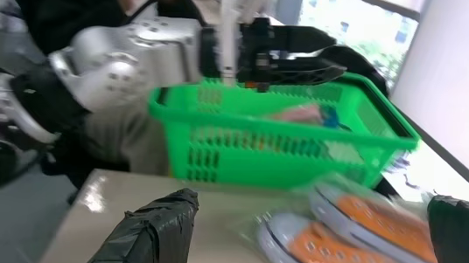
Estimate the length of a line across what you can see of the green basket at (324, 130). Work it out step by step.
Real size ~ 36.1 cm
Endpoints: (166, 135), (411, 128)
Apparent size = sqrt((411 - 166)**2 + (135 - 128)**2) = 245 px
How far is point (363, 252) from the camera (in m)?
0.38
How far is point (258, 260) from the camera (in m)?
0.41
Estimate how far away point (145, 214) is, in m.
0.08
